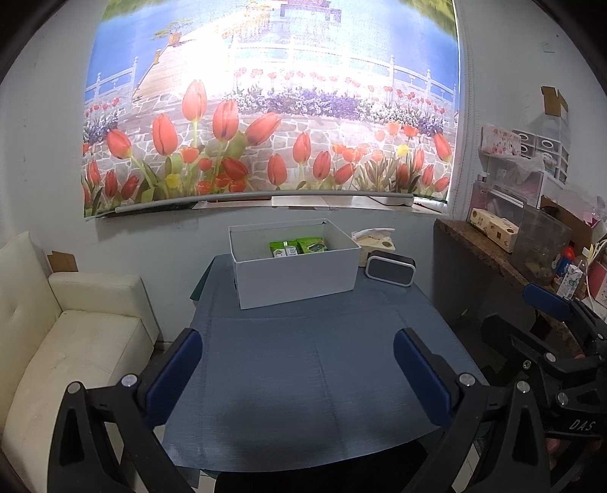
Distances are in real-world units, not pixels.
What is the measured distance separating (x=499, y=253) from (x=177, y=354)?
875mm

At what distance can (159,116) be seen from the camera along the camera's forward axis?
0.498m

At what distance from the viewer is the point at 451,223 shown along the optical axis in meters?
0.776

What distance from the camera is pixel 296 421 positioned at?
0.282 meters

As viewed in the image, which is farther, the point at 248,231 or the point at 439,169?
the point at 439,169

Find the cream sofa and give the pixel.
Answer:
(68,341)

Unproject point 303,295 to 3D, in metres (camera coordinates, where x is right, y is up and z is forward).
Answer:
(0.009, -0.076, 0.531)

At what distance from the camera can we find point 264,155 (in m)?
0.642

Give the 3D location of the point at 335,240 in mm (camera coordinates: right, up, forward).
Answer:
(99, 59, 639)

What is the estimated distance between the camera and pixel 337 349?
410mm

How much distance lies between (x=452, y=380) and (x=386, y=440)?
0.293m

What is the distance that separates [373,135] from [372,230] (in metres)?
0.332

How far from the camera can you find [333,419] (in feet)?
0.936

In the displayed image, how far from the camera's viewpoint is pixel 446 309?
3.695 ft

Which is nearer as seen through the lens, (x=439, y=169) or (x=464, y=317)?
(x=439, y=169)

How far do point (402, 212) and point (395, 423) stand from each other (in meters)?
0.735

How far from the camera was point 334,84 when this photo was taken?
0.554 metres

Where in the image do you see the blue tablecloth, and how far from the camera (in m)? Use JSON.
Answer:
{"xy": [304, 360], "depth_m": 0.386}

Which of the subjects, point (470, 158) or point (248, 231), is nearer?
point (248, 231)
